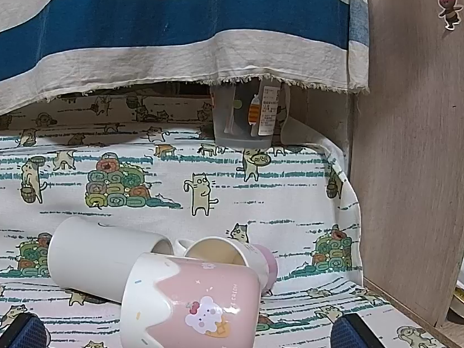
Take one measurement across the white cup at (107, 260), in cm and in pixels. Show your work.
Physical size ≈ 7.4 cm
Edge pixels: (99, 297), (115, 226)
Size in pixels = √((115 − 99)² + (297 − 226)²) = 73 px
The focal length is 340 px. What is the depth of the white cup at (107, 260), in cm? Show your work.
Distance = focal length × physical size / size in pixels = 340 × 7.4 / 73 = 34.5 cm
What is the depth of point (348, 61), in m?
0.347
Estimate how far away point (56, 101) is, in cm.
49.2
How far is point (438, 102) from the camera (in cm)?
26.4
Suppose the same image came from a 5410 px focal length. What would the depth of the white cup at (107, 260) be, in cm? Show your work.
Distance = focal length × physical size / size in pixels = 5410 × 7.4 / 73 = 548.4 cm
